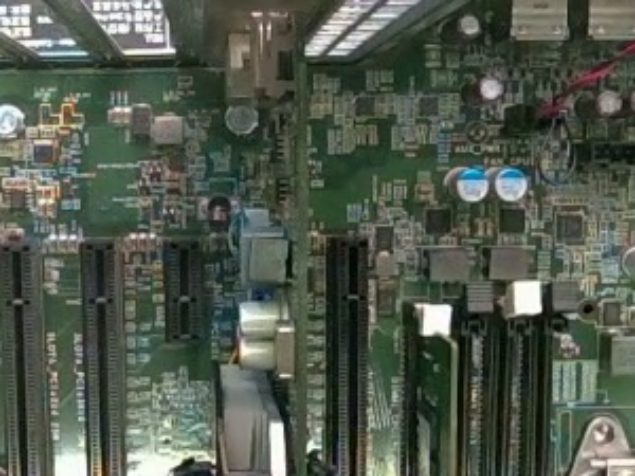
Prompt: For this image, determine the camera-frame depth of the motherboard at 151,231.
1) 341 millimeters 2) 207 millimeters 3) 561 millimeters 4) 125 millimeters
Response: 2

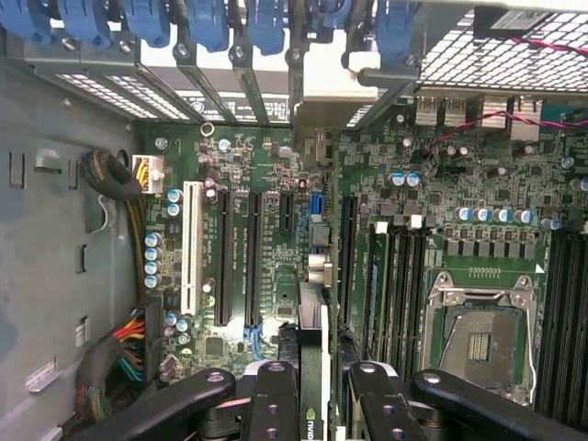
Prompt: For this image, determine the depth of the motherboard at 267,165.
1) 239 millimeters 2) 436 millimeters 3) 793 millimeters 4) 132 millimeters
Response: 1

